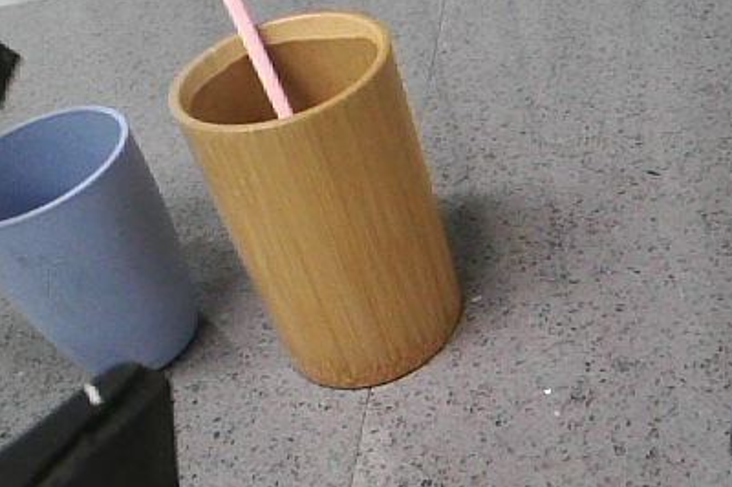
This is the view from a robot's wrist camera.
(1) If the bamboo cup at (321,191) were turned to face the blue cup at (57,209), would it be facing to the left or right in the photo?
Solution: left
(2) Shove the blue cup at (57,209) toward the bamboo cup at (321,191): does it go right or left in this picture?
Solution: right
